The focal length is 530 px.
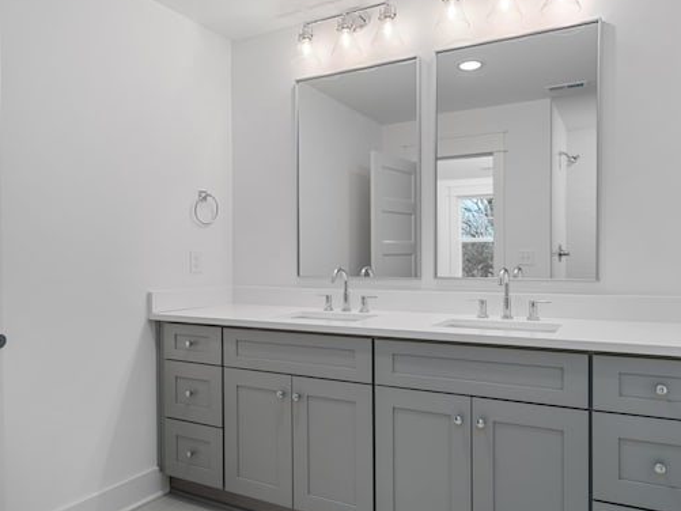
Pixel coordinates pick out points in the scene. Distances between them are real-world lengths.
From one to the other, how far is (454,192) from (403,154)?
1.08 ft

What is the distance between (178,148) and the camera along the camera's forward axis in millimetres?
2782

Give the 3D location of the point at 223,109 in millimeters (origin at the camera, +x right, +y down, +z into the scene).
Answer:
(-665, -835, 3071)

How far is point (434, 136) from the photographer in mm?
2508

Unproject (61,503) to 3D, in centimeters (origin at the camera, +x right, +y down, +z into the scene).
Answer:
(-113, 101, 218)

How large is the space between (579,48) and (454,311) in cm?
124

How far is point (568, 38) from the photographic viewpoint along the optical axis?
2191 millimetres

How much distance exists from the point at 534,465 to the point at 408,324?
69 centimetres

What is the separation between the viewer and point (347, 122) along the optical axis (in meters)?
2.76

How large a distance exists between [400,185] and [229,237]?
3.57 ft

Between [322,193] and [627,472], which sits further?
[322,193]

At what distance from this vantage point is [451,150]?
2.45m

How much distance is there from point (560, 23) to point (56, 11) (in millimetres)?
2091

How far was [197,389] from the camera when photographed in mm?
2469

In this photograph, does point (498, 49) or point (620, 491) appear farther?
point (498, 49)

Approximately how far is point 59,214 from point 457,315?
174 cm

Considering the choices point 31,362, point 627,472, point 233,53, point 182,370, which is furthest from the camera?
point 233,53

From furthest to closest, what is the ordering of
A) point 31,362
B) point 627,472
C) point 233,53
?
point 233,53, point 31,362, point 627,472

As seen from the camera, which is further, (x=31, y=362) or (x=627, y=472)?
(x=31, y=362)

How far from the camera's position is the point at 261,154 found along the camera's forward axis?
9.93 feet

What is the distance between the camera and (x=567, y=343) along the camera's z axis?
62.7 inches

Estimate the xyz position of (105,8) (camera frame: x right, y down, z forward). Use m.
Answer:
(-1.04, -1.10, 2.43)

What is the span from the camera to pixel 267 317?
2388mm
